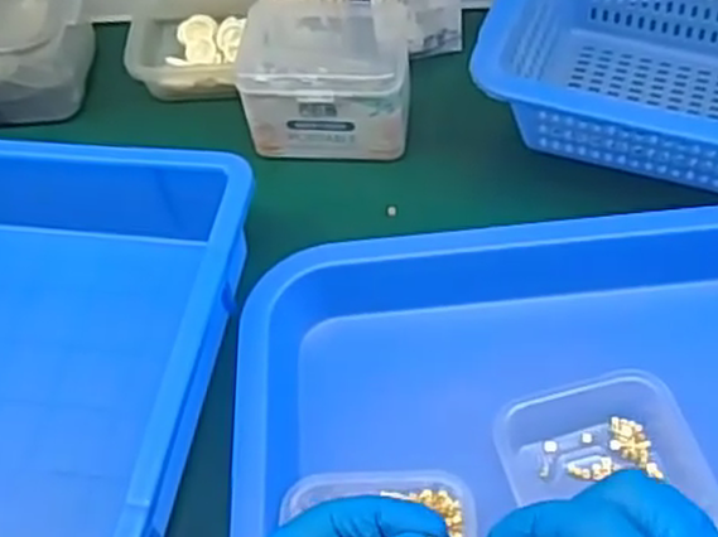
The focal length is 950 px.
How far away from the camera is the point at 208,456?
1.488 feet

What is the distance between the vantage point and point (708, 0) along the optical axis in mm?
553

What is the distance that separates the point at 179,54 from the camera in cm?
61.0

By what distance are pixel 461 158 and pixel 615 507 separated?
36.9 cm

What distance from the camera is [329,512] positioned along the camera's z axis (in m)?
0.311

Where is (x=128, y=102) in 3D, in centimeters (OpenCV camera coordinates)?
(-14.2, -10.2, 59.1)

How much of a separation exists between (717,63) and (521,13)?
0.137 metres

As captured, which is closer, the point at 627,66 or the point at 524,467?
the point at 524,467

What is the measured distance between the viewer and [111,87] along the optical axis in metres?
0.593

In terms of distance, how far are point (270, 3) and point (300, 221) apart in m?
0.140

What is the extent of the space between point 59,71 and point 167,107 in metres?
0.065

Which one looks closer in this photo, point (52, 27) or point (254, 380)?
point (254, 380)

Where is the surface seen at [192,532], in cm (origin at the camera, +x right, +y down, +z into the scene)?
(-7.5, 11.9, 43.8)

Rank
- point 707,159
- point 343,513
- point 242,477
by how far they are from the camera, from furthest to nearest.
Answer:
1. point 707,159
2. point 242,477
3. point 343,513

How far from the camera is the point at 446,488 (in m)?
0.407

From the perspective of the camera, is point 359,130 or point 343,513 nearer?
point 343,513

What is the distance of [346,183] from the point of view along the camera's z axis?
0.626 metres

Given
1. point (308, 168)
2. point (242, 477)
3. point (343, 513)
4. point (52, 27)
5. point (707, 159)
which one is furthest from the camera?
point (308, 168)

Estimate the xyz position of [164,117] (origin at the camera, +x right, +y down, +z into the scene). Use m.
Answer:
(-0.120, -0.093, 0.593)

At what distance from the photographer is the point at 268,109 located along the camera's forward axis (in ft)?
1.728

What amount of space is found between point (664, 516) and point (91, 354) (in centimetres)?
31.4

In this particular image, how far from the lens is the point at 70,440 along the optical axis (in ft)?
1.532

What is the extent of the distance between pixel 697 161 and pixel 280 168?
25.9 cm
